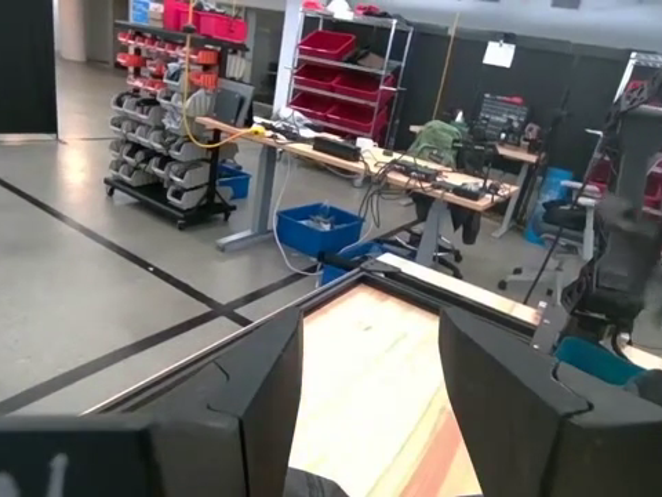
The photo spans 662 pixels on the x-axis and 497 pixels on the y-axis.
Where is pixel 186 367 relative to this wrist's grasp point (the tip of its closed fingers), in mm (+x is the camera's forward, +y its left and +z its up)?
(398, 175, -116)

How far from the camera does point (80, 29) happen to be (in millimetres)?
5973

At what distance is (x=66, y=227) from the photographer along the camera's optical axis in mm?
2905

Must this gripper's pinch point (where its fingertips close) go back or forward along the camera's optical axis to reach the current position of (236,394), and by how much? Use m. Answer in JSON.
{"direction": "back", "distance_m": 0.045}

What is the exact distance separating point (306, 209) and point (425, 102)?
7.062 feet

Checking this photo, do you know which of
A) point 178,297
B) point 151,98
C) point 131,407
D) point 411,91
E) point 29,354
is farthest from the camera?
point 411,91

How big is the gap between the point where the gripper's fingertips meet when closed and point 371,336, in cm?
57.2

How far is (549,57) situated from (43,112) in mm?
4794

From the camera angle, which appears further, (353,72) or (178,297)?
(353,72)

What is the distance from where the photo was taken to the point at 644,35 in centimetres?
388.3

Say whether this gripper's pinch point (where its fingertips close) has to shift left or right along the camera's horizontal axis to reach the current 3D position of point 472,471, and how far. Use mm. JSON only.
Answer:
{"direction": "right", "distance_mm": 136}

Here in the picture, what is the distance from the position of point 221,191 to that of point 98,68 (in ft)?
14.172

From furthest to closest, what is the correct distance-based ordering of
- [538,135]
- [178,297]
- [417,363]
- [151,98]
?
[538,135] → [151,98] → [178,297] → [417,363]

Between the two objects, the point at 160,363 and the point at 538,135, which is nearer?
the point at 160,363

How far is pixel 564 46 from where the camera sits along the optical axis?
399.4cm

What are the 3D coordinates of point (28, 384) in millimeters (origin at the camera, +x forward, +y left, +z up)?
(1618, 1109, -498)

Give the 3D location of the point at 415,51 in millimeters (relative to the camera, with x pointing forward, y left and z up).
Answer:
(4643, -881, 2044)

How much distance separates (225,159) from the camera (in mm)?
3274

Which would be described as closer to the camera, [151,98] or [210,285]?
[210,285]

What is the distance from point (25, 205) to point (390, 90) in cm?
350.8

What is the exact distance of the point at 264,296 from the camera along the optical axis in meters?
2.533

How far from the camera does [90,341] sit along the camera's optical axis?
6.267 ft

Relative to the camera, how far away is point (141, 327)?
2.054m

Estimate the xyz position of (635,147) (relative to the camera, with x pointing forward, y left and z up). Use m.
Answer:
(0.630, -0.434, 0.144)

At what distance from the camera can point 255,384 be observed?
68 mm

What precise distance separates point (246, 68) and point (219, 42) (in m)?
0.301

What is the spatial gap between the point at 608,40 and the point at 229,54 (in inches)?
133.36
